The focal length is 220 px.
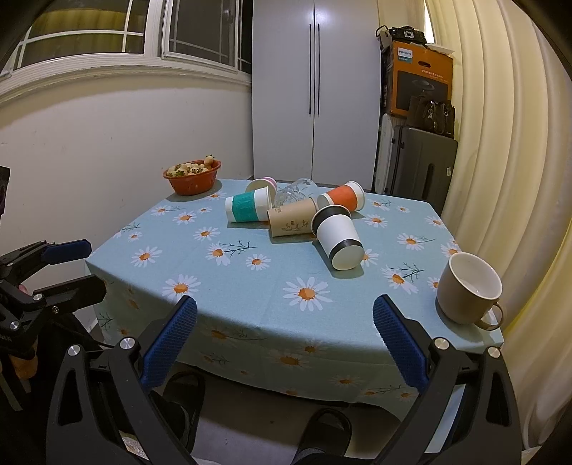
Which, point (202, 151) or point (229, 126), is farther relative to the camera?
point (229, 126)

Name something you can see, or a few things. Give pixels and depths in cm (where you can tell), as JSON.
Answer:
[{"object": "beige mug", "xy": [468, 288]}, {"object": "brown cup", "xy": [292, 221], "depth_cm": 38.5}, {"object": "teal-banded cup", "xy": [248, 205], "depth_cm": 42.5}, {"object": "orange cup", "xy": [343, 196], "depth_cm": 45.5}]

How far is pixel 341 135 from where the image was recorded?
1503mm

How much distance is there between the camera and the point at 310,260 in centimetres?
35.6

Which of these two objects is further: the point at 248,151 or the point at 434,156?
the point at 248,151

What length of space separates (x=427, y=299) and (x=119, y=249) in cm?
57.9

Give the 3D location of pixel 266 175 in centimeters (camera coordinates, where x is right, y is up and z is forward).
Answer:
(-14.4, 53.9, 182.9)

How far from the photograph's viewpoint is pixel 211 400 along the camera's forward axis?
1.536 feet

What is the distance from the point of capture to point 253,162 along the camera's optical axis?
6.116 feet

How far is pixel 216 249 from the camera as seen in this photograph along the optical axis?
0.382 meters

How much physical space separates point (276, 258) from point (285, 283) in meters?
0.062

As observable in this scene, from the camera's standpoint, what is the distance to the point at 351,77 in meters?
1.233

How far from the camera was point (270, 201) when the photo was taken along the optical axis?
43.2cm

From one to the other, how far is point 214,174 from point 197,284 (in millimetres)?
405

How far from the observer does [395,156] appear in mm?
1172

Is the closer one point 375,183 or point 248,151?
point 375,183

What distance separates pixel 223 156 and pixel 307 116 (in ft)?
2.332

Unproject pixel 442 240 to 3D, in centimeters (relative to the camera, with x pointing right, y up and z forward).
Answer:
(35.8, -0.6, 39.9)
